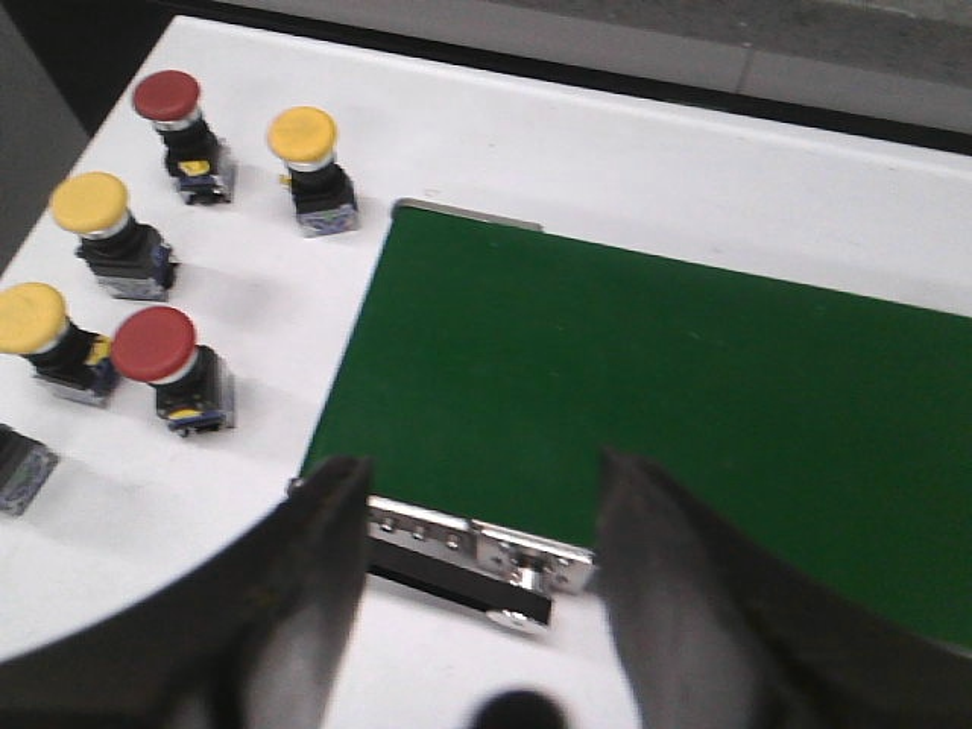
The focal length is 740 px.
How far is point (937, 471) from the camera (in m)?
0.31
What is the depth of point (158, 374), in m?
0.34
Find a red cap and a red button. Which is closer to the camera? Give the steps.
Red cap: at (167, 94), depth ≈ 41.6 cm
Red button: at (154, 345), depth ≈ 34.0 cm
Comparison: 34.0 < 41.6
Closer to the camera: red button
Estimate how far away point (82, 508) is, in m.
0.38
